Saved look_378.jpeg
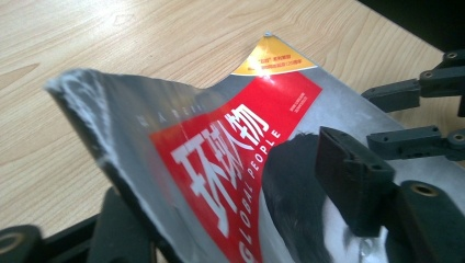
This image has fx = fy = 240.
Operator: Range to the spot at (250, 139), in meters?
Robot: 0.161
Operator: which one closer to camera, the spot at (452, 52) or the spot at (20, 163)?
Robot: spot at (20, 163)
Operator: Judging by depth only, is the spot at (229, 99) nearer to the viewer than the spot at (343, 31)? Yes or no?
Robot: Yes.
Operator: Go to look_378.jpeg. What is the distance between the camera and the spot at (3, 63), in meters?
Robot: 0.159
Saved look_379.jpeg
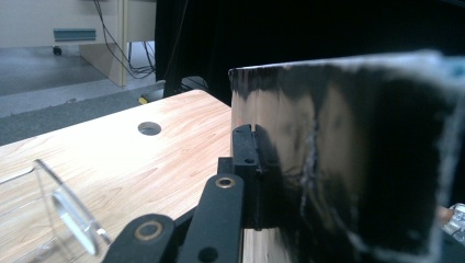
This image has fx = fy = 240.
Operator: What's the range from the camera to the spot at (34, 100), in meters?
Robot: 1.373
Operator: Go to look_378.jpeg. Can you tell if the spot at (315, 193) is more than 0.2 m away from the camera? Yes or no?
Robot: No.
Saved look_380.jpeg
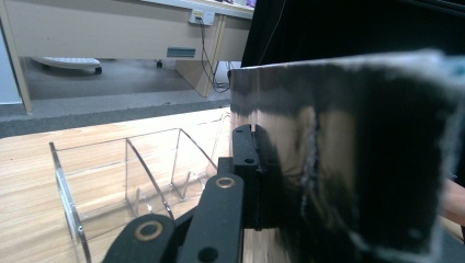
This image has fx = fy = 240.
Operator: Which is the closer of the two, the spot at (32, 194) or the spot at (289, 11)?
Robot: spot at (32, 194)
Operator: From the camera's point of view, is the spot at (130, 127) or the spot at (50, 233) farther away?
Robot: spot at (130, 127)
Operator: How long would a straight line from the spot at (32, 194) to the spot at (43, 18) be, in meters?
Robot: 1.210
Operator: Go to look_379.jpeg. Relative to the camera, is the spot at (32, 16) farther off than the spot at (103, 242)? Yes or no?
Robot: Yes.
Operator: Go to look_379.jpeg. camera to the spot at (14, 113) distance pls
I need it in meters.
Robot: 1.253
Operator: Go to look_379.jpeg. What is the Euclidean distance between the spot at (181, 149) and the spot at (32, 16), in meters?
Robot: 1.237
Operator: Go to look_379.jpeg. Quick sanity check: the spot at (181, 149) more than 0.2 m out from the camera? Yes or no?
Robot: Yes.
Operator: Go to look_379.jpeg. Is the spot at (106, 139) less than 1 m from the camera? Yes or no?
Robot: Yes.
